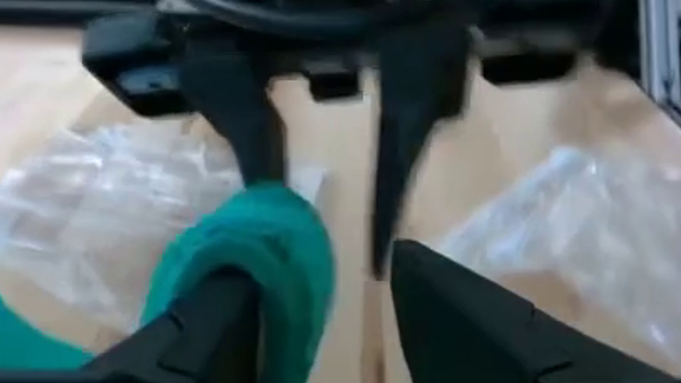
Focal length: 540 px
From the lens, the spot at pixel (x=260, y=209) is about 0.10 m away.
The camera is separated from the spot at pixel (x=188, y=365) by 0.06 m.
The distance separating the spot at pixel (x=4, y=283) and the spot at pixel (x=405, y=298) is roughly 0.25 m.
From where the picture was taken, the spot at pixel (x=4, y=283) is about 0.26 m away.
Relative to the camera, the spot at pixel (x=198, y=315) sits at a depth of 0.07 m.
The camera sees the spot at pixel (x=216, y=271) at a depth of 0.09 m.
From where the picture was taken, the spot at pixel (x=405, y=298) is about 0.10 m away.
